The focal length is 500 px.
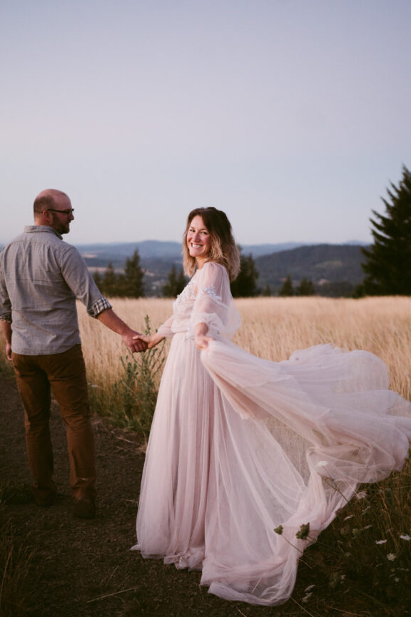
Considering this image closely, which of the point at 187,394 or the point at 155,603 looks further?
the point at 187,394

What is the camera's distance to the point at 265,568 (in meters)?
3.01

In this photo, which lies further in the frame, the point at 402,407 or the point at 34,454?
the point at 34,454

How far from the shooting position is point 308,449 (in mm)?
3204

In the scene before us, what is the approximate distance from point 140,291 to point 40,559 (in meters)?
53.6

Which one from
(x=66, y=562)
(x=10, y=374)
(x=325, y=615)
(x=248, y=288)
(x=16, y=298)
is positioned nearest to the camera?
(x=325, y=615)

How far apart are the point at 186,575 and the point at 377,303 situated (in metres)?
19.4

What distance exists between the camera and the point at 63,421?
22.2 ft

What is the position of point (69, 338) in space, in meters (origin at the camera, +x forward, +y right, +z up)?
(4.01, -1.09, -0.24)

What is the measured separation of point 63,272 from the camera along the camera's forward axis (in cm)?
387

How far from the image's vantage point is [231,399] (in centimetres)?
323

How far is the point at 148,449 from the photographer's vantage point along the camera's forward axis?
12.2ft

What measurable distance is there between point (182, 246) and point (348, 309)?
45.4ft

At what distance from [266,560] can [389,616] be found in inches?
29.4

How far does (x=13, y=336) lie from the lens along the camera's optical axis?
4.15m

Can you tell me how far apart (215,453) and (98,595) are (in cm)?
111

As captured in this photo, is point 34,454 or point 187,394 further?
point 34,454

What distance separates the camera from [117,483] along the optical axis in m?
4.72

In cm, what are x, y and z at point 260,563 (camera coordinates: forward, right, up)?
(305, 34, -159)

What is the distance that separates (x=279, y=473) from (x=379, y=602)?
0.92m

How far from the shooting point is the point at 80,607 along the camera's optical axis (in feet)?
9.26

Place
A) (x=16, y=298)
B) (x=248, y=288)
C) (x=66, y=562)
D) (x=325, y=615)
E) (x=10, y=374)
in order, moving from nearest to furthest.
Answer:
(x=325, y=615) < (x=66, y=562) < (x=16, y=298) < (x=10, y=374) < (x=248, y=288)

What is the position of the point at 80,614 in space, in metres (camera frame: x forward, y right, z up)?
(2.75, -0.70, -1.72)
